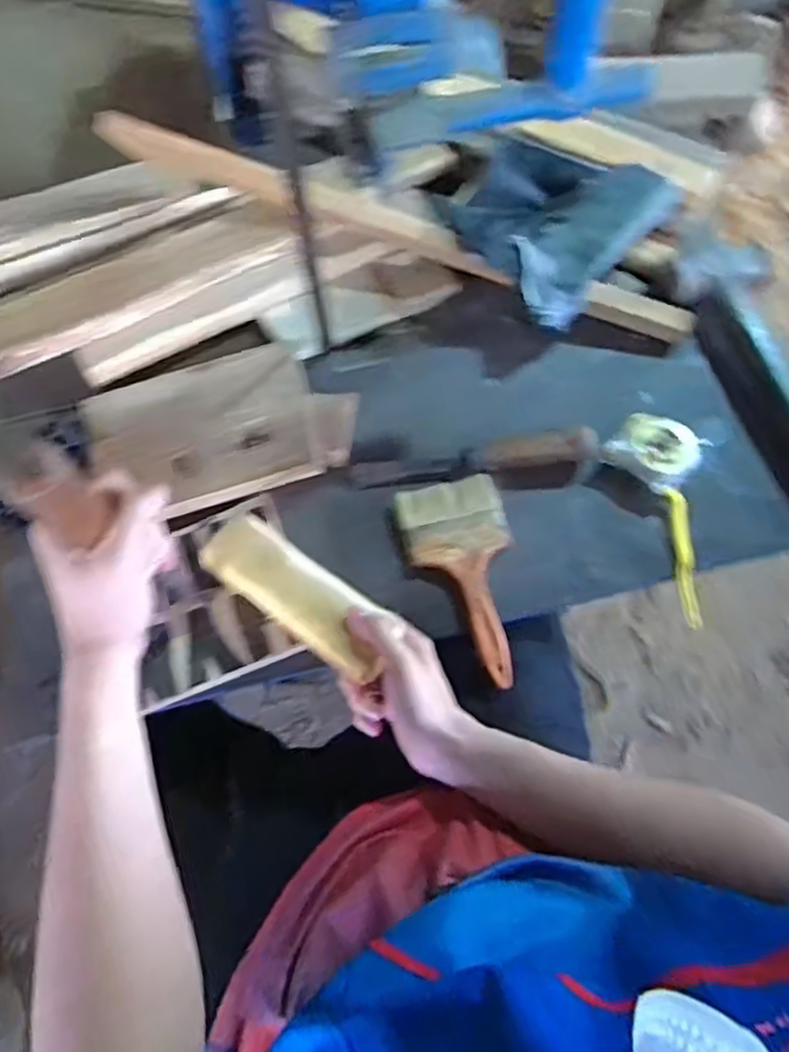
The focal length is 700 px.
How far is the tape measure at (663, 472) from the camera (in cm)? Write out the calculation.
Edges: (604, 442), (701, 626)
Physical size parallel to the image plane: about 19.1 cm
Size in pixels = sqrt((701 - 604)^2 + (626 - 442)^2) = 208 px
Depth = focal length * physical size / size in pixels = 700 * 19.1 / 208 = 64.3 cm
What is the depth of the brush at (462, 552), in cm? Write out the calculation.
Edges: (447, 481), (499, 689)
Physical size parallel to the image plane: about 18.9 cm
Size in pixels = sqrt((499 - 447)^2 + (689 - 481)^2) = 214 px
Depth = focal length * physical size / size in pixels = 700 * 18.9 / 214 = 61.8 cm
